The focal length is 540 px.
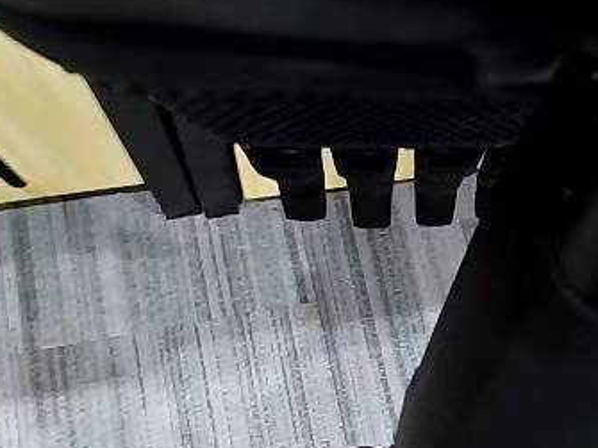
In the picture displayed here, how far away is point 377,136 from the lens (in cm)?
8.1

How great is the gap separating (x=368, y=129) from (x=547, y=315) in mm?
38

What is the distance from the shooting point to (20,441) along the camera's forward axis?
24.97 inches

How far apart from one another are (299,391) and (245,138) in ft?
1.898

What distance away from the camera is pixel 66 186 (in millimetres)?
655

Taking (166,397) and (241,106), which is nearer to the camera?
(241,106)

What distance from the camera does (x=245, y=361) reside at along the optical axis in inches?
25.35

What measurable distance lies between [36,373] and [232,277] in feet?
0.773

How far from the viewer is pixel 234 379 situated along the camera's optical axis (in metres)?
0.638

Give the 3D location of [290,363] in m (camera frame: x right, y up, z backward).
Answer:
(-0.010, -0.166, -0.640)

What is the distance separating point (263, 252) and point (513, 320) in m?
0.637

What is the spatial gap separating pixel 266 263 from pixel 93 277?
197mm

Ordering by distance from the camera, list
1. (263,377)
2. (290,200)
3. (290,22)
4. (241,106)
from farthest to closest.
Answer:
(263,377) > (290,200) > (241,106) > (290,22)

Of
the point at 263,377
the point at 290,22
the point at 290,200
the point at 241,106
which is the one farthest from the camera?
the point at 263,377

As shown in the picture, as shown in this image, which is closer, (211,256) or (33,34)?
(33,34)

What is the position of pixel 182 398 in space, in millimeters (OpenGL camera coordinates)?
(-130, -201, -635)

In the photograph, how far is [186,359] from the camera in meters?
0.649

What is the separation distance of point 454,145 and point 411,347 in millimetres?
591

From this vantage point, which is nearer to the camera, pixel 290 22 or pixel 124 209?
pixel 290 22

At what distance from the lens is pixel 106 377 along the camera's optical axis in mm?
649

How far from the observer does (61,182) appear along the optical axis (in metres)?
0.645

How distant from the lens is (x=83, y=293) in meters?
0.682

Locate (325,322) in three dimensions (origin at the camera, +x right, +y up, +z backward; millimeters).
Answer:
(33, -120, -655)
